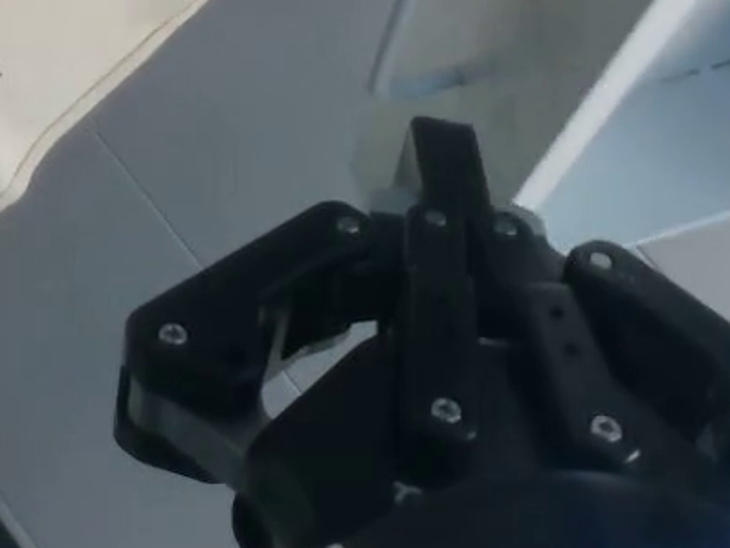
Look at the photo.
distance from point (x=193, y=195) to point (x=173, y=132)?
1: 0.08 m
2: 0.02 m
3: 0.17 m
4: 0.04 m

1

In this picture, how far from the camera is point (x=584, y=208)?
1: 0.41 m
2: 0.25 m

1

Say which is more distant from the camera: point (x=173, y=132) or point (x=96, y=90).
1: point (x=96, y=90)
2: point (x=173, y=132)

2

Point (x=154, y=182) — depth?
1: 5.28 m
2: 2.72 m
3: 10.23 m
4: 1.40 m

4

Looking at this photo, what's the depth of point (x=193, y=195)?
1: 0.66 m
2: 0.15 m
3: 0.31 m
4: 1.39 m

4

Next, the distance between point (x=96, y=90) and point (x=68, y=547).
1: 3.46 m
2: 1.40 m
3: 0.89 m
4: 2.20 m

3

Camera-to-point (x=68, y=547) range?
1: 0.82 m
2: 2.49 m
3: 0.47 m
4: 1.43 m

4

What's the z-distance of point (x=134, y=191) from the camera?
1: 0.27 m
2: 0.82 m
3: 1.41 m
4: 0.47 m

3

